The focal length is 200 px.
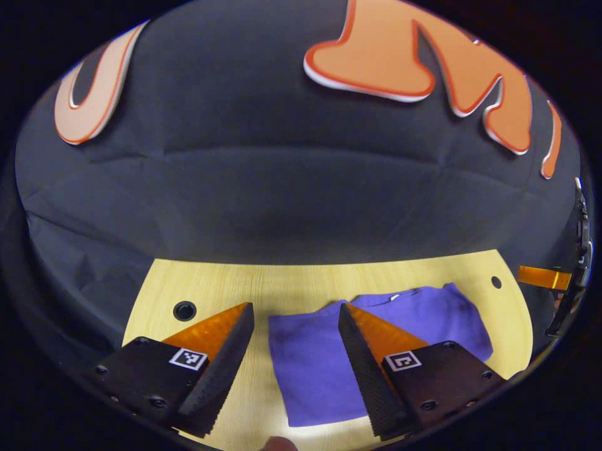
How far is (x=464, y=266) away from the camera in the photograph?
1.211 ft

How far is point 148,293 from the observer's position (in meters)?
0.28

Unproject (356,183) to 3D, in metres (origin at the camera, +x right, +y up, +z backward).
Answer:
(0.060, 0.051, -0.208)

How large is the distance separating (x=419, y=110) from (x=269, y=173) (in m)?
0.16

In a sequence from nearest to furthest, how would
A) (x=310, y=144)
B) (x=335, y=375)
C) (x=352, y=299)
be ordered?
(x=310, y=144), (x=335, y=375), (x=352, y=299)

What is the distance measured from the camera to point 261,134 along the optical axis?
0.15m

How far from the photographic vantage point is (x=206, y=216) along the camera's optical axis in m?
0.22

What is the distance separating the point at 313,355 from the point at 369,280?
0.19m

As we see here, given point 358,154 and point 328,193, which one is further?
point 328,193

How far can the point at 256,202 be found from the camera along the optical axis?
215mm

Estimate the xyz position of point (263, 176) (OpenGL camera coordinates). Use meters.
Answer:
(-0.037, 0.055, -0.189)

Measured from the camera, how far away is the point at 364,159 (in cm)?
18.3

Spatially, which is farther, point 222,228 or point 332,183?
point 222,228

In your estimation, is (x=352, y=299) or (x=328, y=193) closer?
(x=328, y=193)

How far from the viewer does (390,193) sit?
0.22 metres

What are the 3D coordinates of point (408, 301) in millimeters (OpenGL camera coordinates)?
(198, -156, -305)

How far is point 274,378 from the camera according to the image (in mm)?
197

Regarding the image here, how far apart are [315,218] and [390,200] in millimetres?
98

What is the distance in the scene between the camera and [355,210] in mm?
242

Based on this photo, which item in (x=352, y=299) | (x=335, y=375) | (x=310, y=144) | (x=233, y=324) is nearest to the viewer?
(x=233, y=324)

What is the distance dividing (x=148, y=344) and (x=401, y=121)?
0.26m

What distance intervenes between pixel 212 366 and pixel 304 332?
22.9cm
